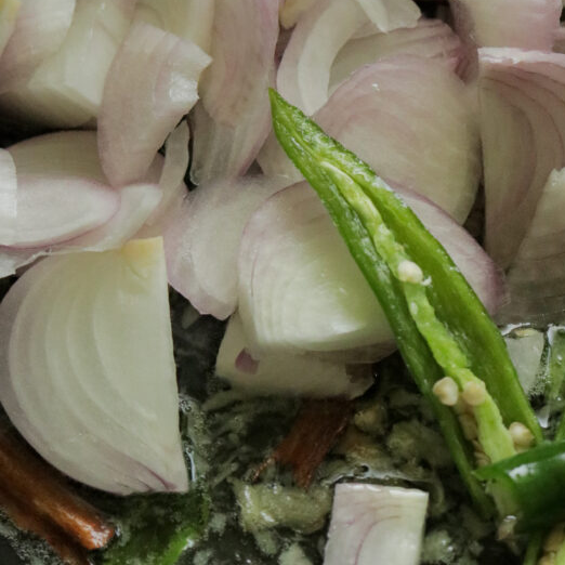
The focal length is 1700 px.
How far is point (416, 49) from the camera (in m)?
0.227
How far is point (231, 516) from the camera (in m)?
0.210
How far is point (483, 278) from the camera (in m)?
0.214
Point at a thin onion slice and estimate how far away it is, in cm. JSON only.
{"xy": [552, 136], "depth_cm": 22.0}
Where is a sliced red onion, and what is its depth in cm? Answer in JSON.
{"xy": [237, 61], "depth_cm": 22.2}
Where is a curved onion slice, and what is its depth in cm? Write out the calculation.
Position in the image: (327, 275)
Endpoints: (238, 284), (494, 264)
Apparent size = √((494 - 238)² + (284 - 264)²) = 257 px
Actual size ≈ 3.2 cm
Distance = focal length × actual size / apparent size = 1700 × 3.2 / 257 = 21.2 cm
